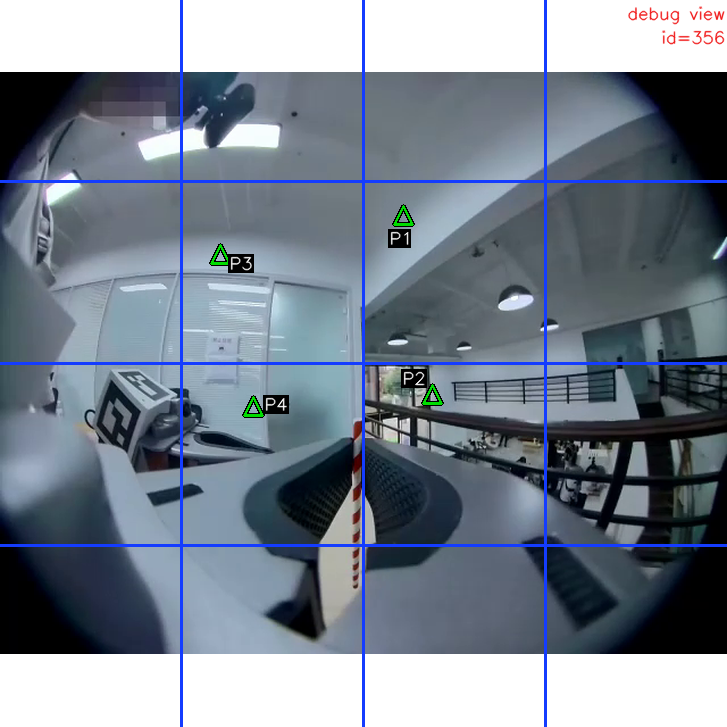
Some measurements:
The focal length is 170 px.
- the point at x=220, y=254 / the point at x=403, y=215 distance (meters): 2.0
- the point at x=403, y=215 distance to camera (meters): 1.4
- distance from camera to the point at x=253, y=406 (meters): 1.5
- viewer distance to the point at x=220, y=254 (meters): 1.4
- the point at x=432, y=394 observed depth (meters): 7.0
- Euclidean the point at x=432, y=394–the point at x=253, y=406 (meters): 7.0
